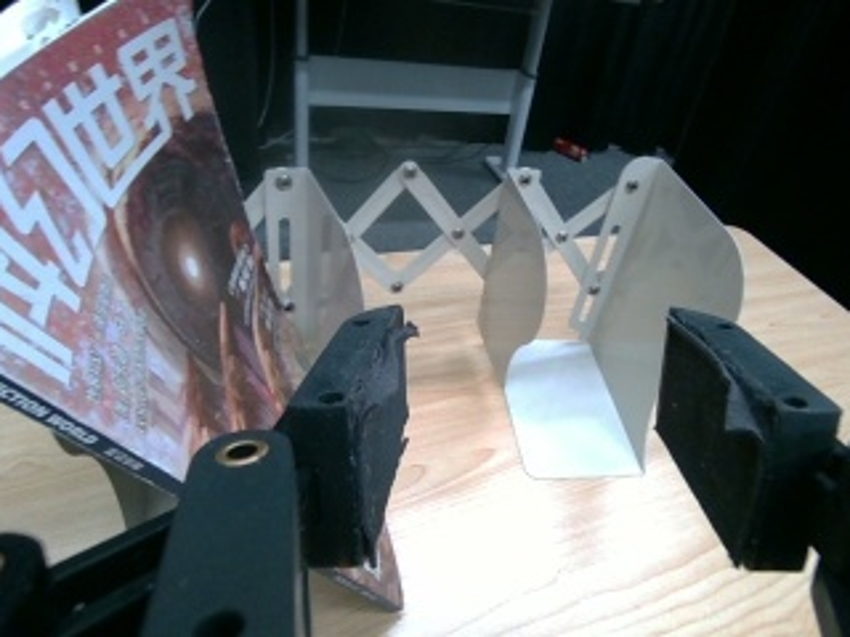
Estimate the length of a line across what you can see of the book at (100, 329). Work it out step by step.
Actual span ≈ 13.2 cm
Endpoints: (15, 63), (151, 485)
Span in pixels = sqrt((151 - 15)^2 + (485 - 63)^2) = 443 px
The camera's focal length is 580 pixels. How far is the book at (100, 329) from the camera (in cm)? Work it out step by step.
Depth = focal length * actual span / span in pixels = 580 * 13.2 / 443 = 17.3 cm
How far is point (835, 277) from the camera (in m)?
1.19
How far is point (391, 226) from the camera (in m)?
2.00
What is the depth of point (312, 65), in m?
1.80
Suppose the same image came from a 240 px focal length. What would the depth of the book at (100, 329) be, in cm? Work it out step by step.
Depth = focal length * actual span / span in pixels = 240 * 13.2 / 443 = 7.2 cm
